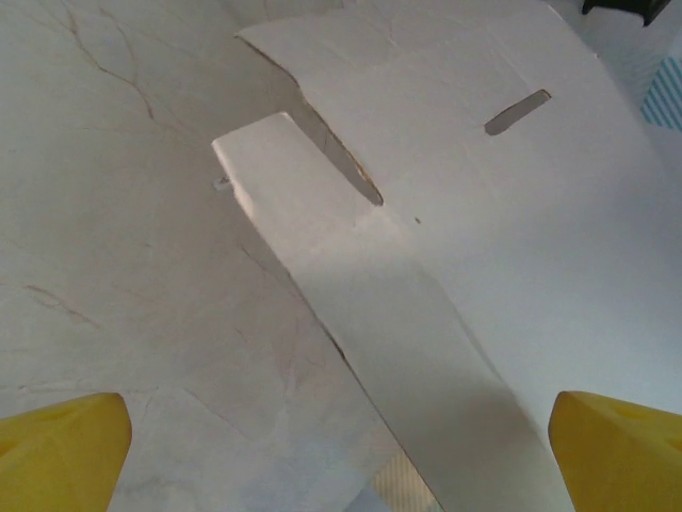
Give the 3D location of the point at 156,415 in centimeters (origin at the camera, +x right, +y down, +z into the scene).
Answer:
(-8.8, 7.8, 20.6)

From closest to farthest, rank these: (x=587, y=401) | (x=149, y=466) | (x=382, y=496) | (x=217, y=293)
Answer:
(x=587, y=401), (x=217, y=293), (x=149, y=466), (x=382, y=496)

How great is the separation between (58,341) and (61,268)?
31 mm

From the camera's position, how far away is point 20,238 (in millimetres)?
122

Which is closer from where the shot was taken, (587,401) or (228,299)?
(587,401)

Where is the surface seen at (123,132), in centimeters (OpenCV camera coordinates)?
(-6.4, -3.8, 12.6)

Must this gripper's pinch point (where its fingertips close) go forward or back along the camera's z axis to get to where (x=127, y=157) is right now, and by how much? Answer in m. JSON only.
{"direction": "forward", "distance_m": 0.038}

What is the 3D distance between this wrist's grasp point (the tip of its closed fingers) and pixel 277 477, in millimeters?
308

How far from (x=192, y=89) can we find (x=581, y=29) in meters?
0.302

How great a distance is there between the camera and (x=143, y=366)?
182 mm

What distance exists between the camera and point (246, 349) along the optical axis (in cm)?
22.8

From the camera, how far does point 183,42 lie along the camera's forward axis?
0.407 ft

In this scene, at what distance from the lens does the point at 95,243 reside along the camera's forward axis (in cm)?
13.8

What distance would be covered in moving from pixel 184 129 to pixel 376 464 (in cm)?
56.8

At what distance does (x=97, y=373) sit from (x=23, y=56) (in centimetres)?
11.8

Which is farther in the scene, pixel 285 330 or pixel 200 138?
pixel 285 330

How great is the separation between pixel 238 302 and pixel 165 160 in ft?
0.274

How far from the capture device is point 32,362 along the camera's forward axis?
0.475 ft

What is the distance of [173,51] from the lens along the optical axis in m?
0.123

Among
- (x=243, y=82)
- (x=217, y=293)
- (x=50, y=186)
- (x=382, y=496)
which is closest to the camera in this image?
(x=50, y=186)

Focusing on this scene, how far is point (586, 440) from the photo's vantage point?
81 mm

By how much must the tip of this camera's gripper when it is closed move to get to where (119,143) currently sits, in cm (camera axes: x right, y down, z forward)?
(-6.6, -7.0, 3.4)

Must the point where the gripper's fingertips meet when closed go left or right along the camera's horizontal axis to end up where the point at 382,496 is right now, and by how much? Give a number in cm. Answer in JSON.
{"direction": "right", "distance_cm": 7.5}

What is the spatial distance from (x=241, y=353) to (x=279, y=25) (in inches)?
6.29

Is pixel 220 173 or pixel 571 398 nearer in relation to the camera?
pixel 571 398

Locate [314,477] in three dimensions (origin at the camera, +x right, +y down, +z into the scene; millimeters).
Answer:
(-20, 224, 425)

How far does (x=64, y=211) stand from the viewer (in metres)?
0.126
